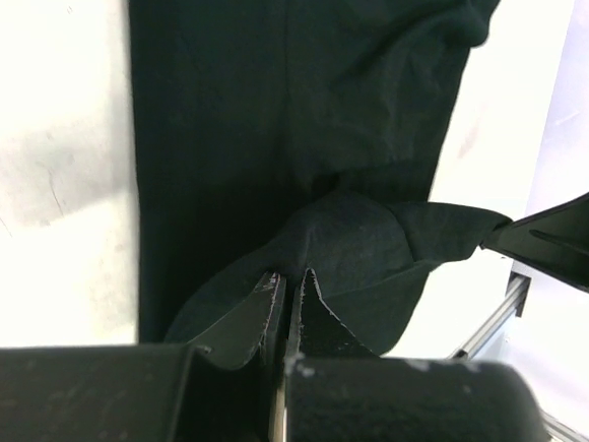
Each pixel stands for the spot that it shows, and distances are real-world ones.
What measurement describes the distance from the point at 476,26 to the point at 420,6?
0.212 feet

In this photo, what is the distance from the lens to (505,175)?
1.531ft

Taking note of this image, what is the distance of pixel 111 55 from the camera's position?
158 mm

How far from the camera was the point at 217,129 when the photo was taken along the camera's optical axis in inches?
7.56

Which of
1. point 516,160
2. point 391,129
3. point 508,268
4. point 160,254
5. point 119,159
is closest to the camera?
point 119,159

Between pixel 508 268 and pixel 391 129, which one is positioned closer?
pixel 391 129

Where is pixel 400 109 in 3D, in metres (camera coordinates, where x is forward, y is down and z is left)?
(0.280, -0.078, -0.075)

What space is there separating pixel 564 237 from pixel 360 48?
7.39 inches

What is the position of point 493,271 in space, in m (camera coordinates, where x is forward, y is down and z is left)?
(0.557, 0.072, -0.283)

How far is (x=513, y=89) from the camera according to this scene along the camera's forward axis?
407 millimetres

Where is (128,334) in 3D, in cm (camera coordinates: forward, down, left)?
(20.3, 5.8, 8.5)

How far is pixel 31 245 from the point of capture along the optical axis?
0.528 ft

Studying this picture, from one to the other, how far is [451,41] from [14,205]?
11.61 inches

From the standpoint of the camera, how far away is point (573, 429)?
710mm

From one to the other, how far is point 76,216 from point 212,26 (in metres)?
0.100

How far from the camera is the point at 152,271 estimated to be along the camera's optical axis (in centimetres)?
19.5

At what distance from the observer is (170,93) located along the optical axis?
0.172 metres

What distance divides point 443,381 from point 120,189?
0.173m

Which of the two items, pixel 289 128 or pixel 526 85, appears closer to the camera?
pixel 289 128

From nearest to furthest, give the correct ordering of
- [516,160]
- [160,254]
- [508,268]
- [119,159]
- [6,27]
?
[6,27] → [119,159] → [160,254] → [516,160] → [508,268]

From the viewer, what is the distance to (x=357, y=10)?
228 millimetres

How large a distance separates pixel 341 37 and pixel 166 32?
0.339 feet

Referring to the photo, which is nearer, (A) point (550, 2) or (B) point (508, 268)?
(A) point (550, 2)
